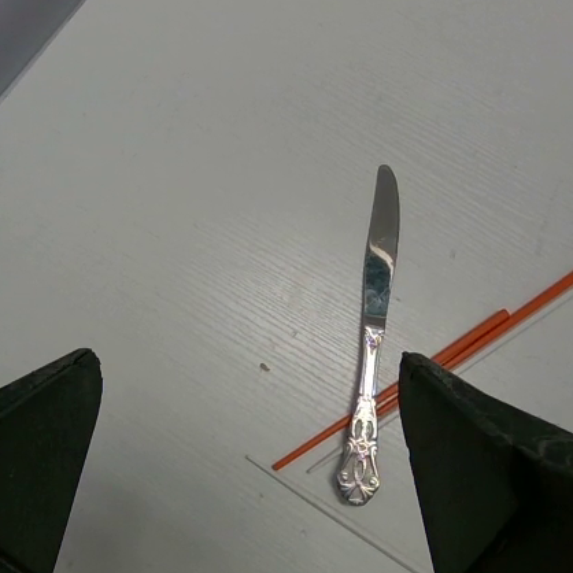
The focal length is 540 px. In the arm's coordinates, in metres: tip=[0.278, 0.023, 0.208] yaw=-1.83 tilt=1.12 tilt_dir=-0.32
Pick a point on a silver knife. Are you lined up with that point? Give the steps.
Silver knife: pixel (357, 474)
Where the gripper would land if lowered vertically: (222, 400)
Error right in the image ≈ 0.085 m
Error up in the image ≈ -0.046 m
Image right, in the arm's axes = (cos(yaw), sin(yaw)) = (cos(-1.83), sin(-1.83)) = (-0.256, -0.967)
Image up, in the arm's axes = (-sin(yaw), cos(yaw)) = (0.967, -0.256)
Move = error right × image right + error up × image up = 0.085 × (-0.256, -0.967) + (-0.046) × (0.967, -0.256) = (-0.066, -0.070) m
Goal = tip + move = (0.278, 0.023) + (-0.066, -0.070) = (0.212, -0.047) m
Length of the move = √((-0.066)² + (-0.070)²) = 0.096 m
Lined up (within 0.02 m)? 0.096 ≥ 0.02, so no
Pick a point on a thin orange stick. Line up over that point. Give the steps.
Thin orange stick: pixel (501, 317)
Where the gripper would land if lowered vertically: (222, 400)
Error right in the image ≈ 0.189 m
Error up in the image ≈ 0.056 m
Image right, in the arm's axes = (cos(yaw), sin(yaw)) = (cos(-1.83), sin(-1.83)) = (-0.256, -0.967)
Image up, in the arm's axes = (-sin(yaw), cos(yaw)) = (0.967, -0.256)
Move = error right × image right + error up × image up = 0.189 × (-0.256, -0.967) + 0.056 × (0.967, -0.256) = (0.006, -0.197) m
Goal = tip + move = (0.278, 0.023) + (0.006, -0.197) = (0.284, -0.174) m
Length of the move = √(0.006² + (-0.197)²) = 0.197 m
Already lined up (within 0.02 m)? 0.197 ≥ 0.02, so no
